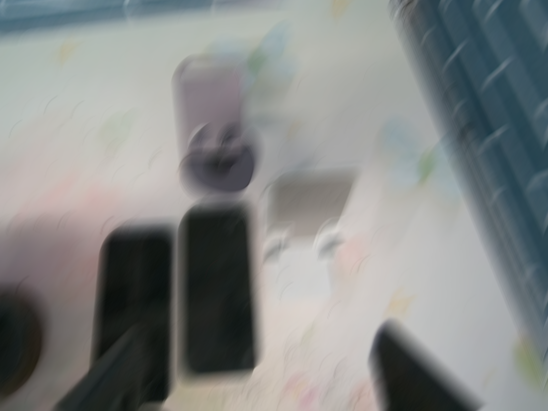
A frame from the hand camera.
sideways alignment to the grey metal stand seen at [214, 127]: left 3.7 centimeters
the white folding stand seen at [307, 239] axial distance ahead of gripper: 15.3 centimeters
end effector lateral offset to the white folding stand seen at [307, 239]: right 5.2 centimeters
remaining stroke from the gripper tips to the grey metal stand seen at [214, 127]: 19.3 centimeters
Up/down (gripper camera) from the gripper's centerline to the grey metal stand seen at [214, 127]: up
